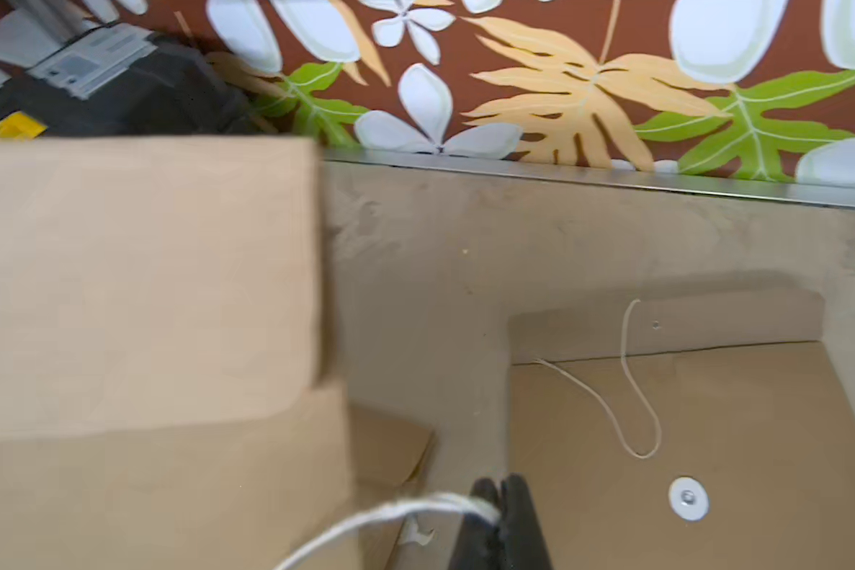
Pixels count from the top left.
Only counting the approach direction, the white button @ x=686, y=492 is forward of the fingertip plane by 15.6 centimeters.
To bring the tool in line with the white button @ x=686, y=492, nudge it right.
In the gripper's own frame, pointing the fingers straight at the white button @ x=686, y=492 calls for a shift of 12.8 centimeters to the right and 20.5 centimeters down.
